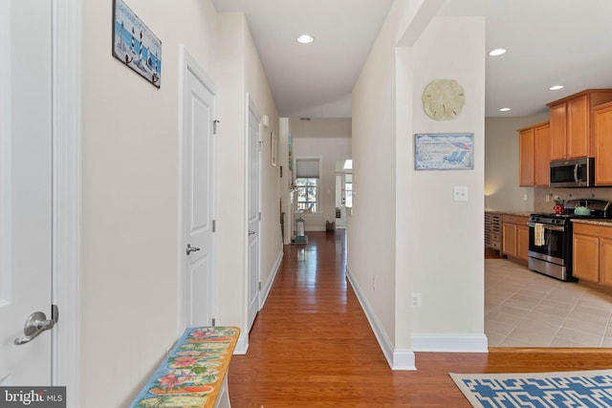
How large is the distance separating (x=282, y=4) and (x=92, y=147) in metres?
2.08

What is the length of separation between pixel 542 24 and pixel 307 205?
326 inches

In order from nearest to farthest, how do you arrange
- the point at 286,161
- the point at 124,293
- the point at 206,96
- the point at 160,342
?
the point at 124,293
the point at 160,342
the point at 206,96
the point at 286,161

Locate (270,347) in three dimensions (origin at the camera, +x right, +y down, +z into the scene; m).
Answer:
(-0.31, 1.22, 2.52)

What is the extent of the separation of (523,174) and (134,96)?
6.62m

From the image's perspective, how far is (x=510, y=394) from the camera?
1927 mm

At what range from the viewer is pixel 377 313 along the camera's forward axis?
9.21 ft

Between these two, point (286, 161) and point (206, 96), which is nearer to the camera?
point (206, 96)

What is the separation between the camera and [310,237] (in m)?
9.05

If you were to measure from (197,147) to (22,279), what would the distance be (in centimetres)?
136

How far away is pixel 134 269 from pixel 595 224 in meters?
5.33

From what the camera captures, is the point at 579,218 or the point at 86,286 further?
the point at 579,218

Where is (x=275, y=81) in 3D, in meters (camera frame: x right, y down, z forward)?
(-0.42, -1.71, 4.12)

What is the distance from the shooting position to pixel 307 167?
1033 centimetres

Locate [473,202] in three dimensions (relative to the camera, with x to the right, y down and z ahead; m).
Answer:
(1.41, -0.02, 2.48)

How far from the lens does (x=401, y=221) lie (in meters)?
2.27

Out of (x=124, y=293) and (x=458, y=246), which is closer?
(x=124, y=293)

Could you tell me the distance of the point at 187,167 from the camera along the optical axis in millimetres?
1846

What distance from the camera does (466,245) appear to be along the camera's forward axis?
2.50m

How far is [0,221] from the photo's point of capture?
752mm

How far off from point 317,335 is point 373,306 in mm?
640

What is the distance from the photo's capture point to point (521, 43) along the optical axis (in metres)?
3.03

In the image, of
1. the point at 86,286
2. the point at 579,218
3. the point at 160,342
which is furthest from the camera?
the point at 579,218
